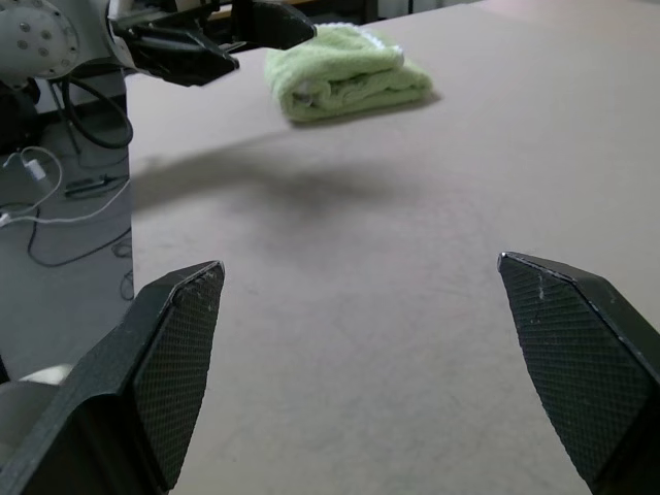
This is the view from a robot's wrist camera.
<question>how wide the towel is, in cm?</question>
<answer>13.7 cm</answer>
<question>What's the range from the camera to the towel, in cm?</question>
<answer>39.8 cm</answer>
